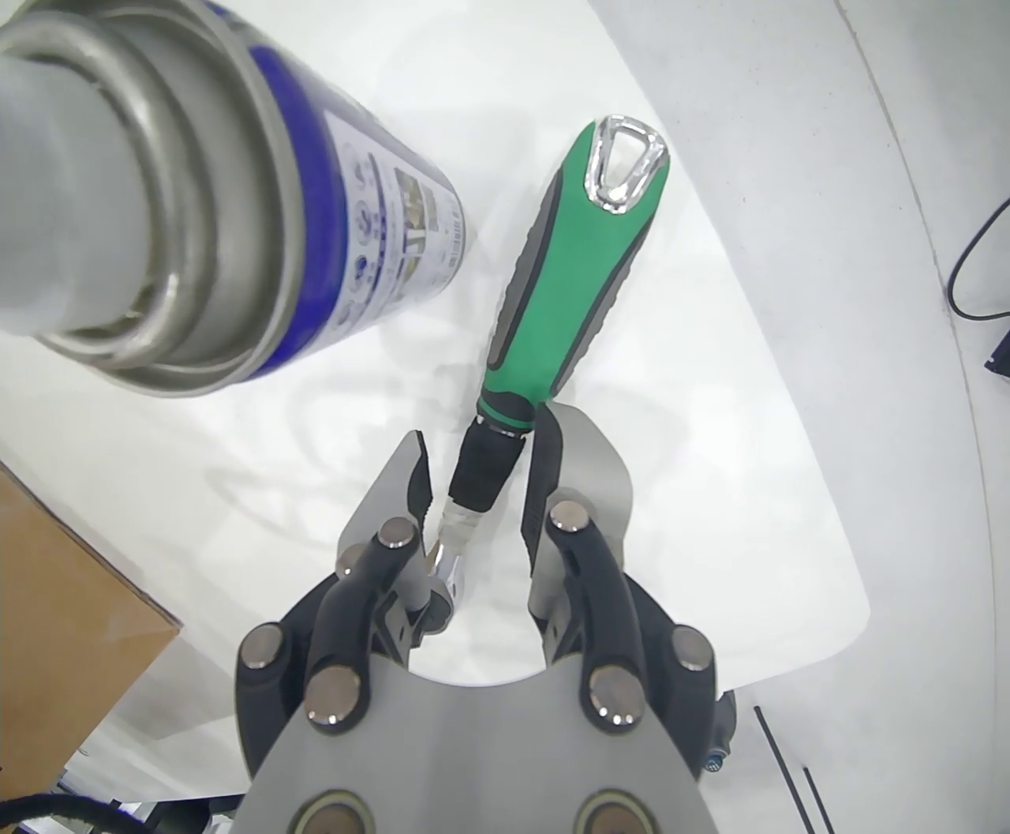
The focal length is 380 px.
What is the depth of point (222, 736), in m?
0.306
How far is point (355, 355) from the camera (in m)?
0.144
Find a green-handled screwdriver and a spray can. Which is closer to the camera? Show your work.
Green-handled screwdriver: at (590, 227), depth ≈ 9.7 cm
Spray can: at (254, 221), depth ≈ 3.8 cm
Depths: 3.8 < 9.7
Answer: spray can
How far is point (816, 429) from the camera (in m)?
0.756
